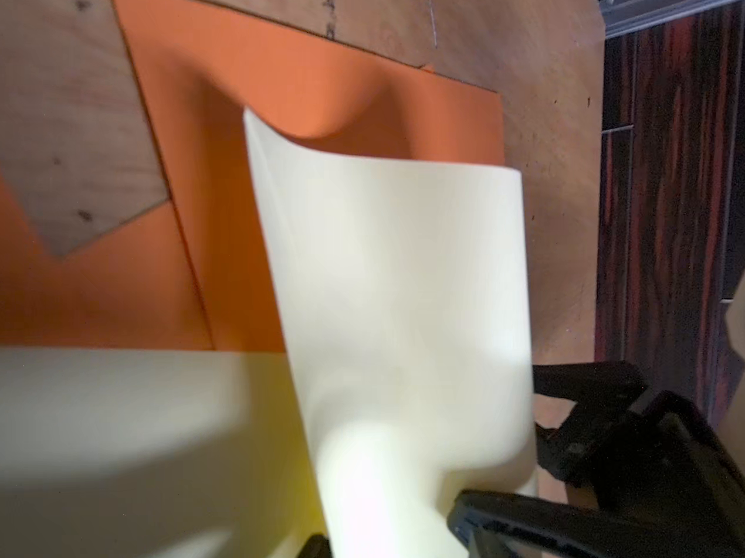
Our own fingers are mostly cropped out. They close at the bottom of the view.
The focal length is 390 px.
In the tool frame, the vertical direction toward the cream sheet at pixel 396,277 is up.
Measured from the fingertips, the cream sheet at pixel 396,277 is 63 mm away.
